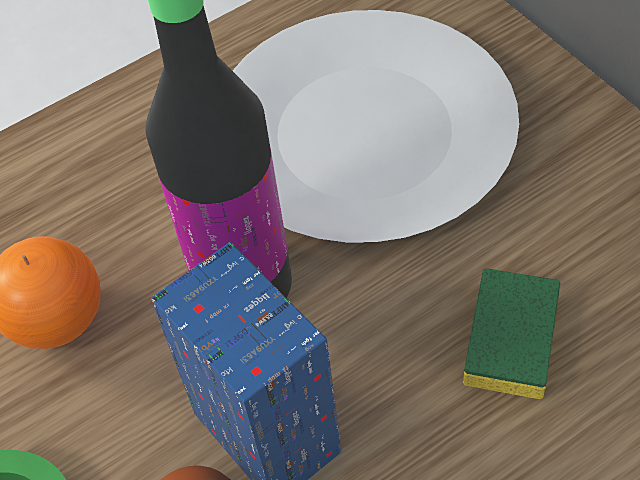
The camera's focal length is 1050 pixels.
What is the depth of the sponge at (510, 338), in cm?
78.5
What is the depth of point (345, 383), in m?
0.76
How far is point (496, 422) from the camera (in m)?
0.73
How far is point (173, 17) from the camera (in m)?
0.57
